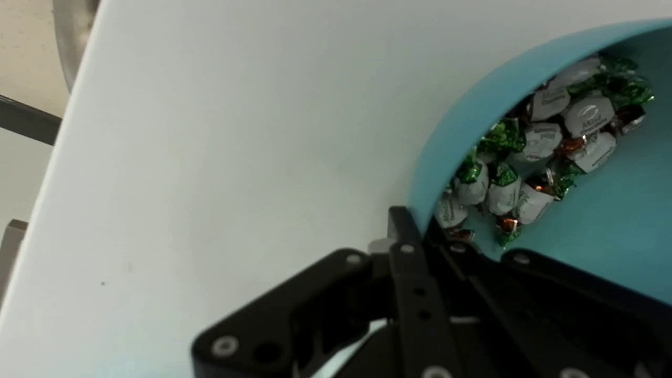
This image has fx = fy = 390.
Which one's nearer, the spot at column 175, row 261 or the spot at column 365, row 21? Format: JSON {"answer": "spot at column 365, row 21"}
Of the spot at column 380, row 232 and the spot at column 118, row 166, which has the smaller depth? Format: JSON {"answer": "spot at column 118, row 166"}
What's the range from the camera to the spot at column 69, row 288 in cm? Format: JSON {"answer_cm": 25.6}
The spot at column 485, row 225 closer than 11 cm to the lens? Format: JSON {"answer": false}
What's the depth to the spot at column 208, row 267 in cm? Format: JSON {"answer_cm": 26.7}
